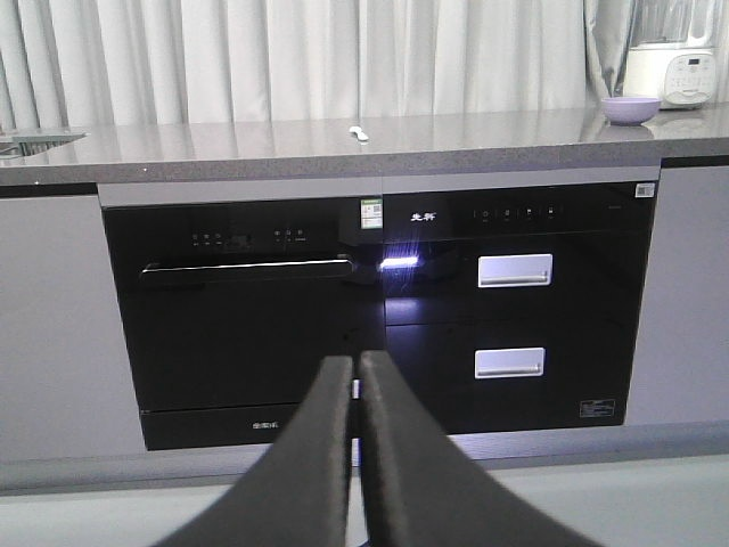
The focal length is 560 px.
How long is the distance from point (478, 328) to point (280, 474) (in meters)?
1.294

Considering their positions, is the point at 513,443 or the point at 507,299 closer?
the point at 507,299

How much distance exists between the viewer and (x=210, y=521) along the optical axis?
65 mm

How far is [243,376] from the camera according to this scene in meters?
1.332

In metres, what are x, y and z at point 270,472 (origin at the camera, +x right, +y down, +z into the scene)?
(-0.011, 0.029, 0.076)

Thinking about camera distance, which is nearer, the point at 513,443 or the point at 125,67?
the point at 513,443

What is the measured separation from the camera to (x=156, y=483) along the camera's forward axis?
1.439m

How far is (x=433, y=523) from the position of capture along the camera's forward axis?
2.50 inches

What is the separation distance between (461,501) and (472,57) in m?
1.807

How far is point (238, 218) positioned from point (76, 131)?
0.775 m

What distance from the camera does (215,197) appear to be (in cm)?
118.4

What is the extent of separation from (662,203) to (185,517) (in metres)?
1.281

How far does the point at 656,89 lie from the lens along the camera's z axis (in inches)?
61.99

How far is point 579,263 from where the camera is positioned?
4.184 ft

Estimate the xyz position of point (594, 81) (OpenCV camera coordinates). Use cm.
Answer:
(73.8, -52.1, 175.5)

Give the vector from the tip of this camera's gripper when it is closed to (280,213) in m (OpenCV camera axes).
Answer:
(-0.151, -0.111, 1.084)

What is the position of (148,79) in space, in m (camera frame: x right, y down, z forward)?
(-0.620, -0.527, 1.750)

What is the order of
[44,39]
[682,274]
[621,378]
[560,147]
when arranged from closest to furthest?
[560,147], [682,274], [621,378], [44,39]

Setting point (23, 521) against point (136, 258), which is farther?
point (23, 521)

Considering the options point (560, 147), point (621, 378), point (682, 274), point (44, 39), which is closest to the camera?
point (560, 147)

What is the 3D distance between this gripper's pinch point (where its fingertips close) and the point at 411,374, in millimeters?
1275

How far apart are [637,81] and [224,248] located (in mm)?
1247

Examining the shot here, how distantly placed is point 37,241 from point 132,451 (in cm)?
55.9

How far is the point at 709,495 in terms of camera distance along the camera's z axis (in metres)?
1.349

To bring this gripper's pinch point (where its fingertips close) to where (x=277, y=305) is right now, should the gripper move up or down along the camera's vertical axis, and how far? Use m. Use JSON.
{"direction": "down", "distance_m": 0.091}

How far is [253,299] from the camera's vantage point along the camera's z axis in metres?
1.261

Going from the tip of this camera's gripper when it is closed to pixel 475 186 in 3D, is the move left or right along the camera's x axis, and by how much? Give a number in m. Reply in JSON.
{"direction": "right", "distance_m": 0.259}
